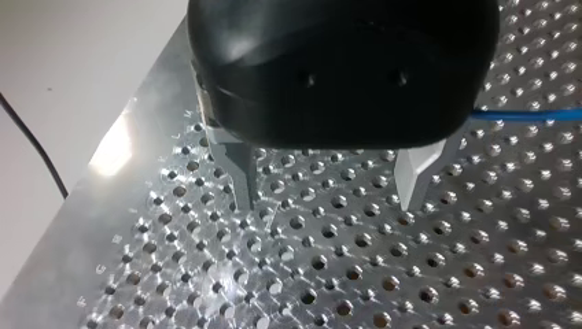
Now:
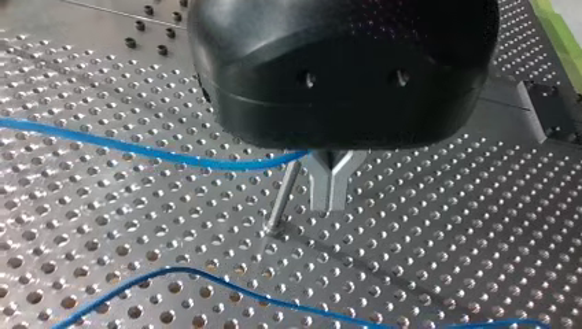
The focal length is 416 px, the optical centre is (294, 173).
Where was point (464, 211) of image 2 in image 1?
out of view
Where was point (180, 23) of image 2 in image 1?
out of view
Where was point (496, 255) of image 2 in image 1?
out of view
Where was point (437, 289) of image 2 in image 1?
out of view
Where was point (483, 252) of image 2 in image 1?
out of view
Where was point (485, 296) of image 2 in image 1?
out of view
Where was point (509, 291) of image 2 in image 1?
out of view
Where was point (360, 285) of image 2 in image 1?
out of view
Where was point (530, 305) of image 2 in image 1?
out of view
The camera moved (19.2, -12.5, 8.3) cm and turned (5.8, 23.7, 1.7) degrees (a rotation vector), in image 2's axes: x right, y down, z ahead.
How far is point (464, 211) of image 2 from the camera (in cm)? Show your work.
Match in image 1: out of view, so can't triangulate
Depth by eye ~ 37.9 cm
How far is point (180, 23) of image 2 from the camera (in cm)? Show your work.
Match in image 1: out of view, so can't triangulate
Depth by eye ~ 44.6 cm
